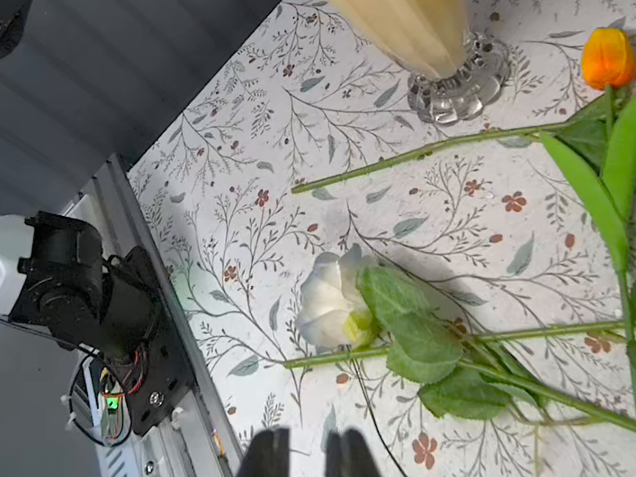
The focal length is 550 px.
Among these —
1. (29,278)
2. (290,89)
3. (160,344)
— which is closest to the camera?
(29,278)

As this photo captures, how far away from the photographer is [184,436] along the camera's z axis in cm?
49.5

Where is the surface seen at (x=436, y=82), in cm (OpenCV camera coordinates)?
(10.1, -12.7, 45.7)

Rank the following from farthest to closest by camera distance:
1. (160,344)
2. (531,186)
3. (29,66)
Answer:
1. (29,66)
2. (160,344)
3. (531,186)

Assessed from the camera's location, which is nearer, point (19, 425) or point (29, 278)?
point (29, 278)

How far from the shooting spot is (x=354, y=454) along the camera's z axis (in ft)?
0.301

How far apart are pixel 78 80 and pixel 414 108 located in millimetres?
465

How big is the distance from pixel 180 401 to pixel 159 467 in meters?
0.050

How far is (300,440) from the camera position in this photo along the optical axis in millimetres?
428

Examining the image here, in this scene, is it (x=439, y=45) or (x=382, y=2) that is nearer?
(x=382, y=2)

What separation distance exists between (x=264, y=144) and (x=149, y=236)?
0.579 ft

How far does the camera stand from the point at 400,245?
1.461 ft

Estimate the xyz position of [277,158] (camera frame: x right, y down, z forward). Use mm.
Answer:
(-43, -83, 580)

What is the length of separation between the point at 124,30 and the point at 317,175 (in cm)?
36.0

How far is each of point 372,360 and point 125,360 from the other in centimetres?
25.9

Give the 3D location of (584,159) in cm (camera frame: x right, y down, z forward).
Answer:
(18.1, -5.3, 37.2)

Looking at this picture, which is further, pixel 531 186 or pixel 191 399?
pixel 191 399

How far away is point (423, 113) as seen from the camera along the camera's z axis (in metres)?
0.479

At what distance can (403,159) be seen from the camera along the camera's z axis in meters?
0.470

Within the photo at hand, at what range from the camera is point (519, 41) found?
0.458 metres

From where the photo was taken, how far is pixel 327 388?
43.3cm

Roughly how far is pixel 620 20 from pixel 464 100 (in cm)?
13.0

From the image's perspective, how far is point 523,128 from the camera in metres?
0.423
